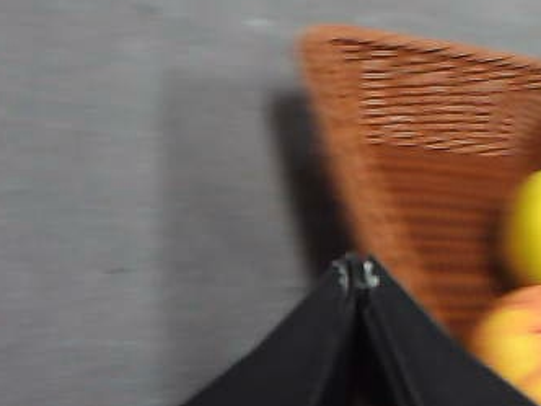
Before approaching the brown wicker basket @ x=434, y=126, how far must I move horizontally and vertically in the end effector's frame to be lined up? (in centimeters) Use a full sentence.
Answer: The gripper should go 4.4 centimeters to the right and 7.5 centimeters down.
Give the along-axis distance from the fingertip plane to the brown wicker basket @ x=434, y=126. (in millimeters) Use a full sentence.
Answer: The forward distance from the fingertips along the gripper's pointing direction to the brown wicker basket @ x=434, y=126 is 286 millimeters.
